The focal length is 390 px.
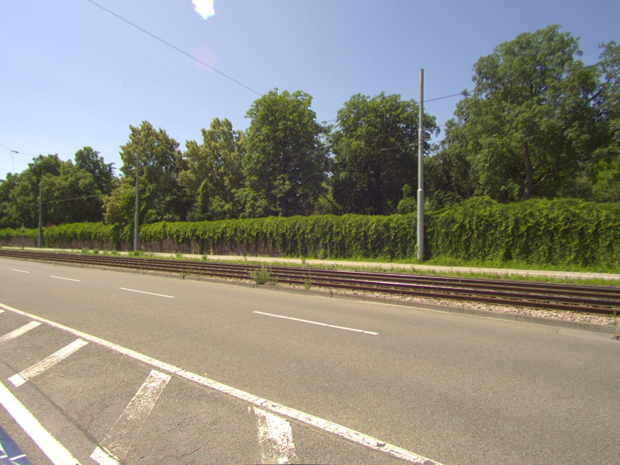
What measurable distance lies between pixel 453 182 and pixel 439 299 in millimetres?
32941

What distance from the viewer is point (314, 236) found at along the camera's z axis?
26218mm

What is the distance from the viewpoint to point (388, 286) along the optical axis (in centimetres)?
1292

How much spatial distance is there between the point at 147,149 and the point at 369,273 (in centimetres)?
4023

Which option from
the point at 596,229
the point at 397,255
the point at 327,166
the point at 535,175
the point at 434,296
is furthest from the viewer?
the point at 327,166

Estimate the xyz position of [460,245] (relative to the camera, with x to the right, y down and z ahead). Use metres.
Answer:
(7.75, 0.67, 20.30)

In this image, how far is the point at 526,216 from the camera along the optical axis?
1850 cm

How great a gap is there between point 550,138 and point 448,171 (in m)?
17.6

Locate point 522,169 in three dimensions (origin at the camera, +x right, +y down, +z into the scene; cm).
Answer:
(1432, -416, 2681)

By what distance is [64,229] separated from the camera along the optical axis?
175 ft

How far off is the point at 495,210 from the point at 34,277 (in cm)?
2106

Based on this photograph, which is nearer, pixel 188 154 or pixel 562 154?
pixel 562 154

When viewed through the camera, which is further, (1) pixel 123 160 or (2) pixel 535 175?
(1) pixel 123 160

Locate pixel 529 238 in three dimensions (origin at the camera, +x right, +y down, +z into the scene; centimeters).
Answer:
(1019, 25, 1847)

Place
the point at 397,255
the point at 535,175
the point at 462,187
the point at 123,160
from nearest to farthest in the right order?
1. the point at 397,255
2. the point at 535,175
3. the point at 462,187
4. the point at 123,160

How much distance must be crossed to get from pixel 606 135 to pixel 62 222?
69903mm

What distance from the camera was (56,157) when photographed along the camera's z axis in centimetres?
7009

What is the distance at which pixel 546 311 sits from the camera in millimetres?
8533

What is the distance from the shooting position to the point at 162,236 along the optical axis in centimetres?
3791

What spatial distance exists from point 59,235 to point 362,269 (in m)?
52.8

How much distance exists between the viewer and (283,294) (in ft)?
35.8

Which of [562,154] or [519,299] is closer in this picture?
[519,299]

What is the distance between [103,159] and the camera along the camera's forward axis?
234ft
